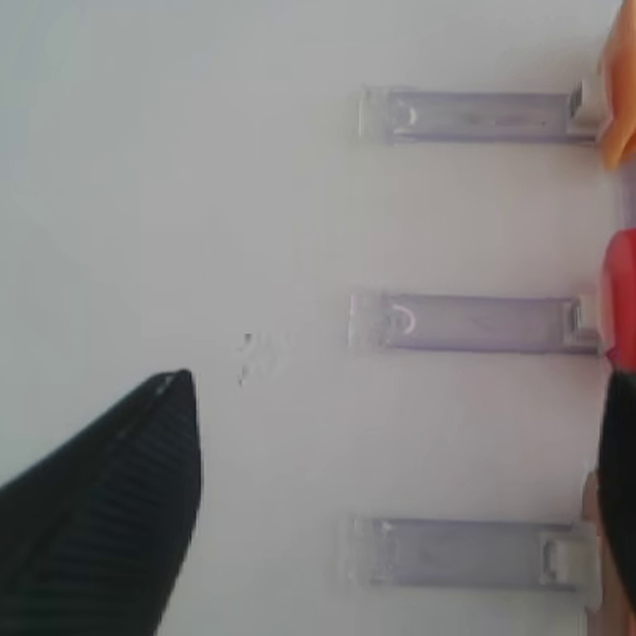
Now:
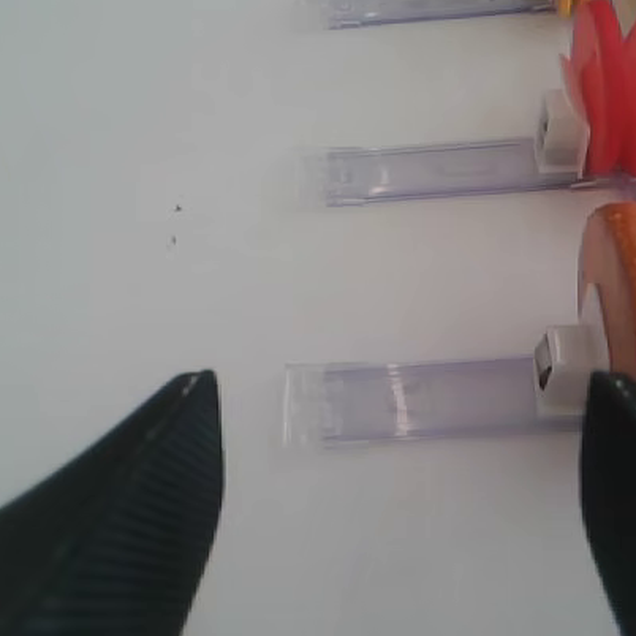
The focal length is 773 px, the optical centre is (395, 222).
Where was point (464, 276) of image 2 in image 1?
[493, 437]
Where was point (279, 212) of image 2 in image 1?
[338, 353]
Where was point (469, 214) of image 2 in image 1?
[501, 373]
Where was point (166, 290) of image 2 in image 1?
[243, 423]
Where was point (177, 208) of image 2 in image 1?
[247, 336]
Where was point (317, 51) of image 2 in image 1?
[375, 168]
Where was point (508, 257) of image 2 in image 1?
[531, 422]
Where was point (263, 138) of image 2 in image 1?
[324, 267]
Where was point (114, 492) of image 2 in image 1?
on the gripper
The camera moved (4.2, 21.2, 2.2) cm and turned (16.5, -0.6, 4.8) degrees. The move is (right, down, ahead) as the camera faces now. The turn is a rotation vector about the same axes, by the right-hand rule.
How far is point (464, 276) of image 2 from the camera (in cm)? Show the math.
Match in image 1: (493, 437)
Lens distortion: small
With the camera's turn undone = (493, 437) rotated by (-16.5, 0.6, -4.8) degrees = (545, 695)
Parallax in y = 695 - 276 = 419 px
Pixels from centre = 695 - 222 = 473 px
Depth = (focal length * move down - pixels from centre * move ahead) / parallax = (773 * 21.2 - 473 * 2.2) / 419 = (16387.6 - 1040.6) / 419 = 15347 / 419 = 36.6 cm
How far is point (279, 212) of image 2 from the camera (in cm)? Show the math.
Match in image 1: (338, 353)
Lens distortion: small
With the camera's turn undone = (338, 353) rotated by (-16.5, 0.6, -4.8) degrees = (363, 605)
Parallax in y = 605 - 212 = 393 px
Pixels from centre = 605 - 222 = 383 px
Depth = (focal length * move down - pixels from centre * move ahead) / parallax = (773 * 21.2 - 383 * 2.2) / 393 = (16387.6 - 842.6) / 393 = 15545 / 393 = 39.6 cm
